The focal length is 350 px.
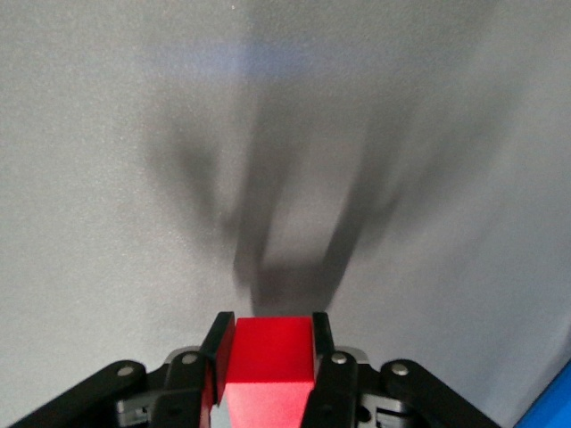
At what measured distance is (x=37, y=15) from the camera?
0.10m

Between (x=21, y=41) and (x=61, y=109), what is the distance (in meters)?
0.02

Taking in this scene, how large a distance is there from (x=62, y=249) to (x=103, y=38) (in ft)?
0.28

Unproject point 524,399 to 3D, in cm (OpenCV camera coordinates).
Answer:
(16.7, 13.0, 24.1)

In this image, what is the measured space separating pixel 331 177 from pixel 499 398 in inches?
8.50

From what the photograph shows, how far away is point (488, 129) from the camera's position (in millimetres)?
136

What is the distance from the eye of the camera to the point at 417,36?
0.12 metres

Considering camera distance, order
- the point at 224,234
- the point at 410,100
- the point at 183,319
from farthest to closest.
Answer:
the point at 183,319, the point at 224,234, the point at 410,100

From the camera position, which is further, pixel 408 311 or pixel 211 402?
pixel 408 311

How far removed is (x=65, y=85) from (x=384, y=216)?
0.13 meters

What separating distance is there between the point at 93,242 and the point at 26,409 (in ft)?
0.42

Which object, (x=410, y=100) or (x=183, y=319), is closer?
(x=410, y=100)

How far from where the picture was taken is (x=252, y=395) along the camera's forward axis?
0.13m

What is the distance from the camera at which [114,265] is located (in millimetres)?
149

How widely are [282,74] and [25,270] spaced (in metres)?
0.14

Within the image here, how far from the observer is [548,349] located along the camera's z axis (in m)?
0.21

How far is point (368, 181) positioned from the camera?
142 millimetres

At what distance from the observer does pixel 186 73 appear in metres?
0.11

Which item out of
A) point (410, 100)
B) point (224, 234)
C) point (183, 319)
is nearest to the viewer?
point (410, 100)

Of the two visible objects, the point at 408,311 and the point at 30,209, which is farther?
the point at 408,311

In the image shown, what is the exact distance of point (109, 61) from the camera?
0.361ft

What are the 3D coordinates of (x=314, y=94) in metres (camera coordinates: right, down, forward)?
(0.009, -0.043, 0.122)

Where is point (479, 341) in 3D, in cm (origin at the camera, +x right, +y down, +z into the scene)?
(11.4, 7.5, 20.3)
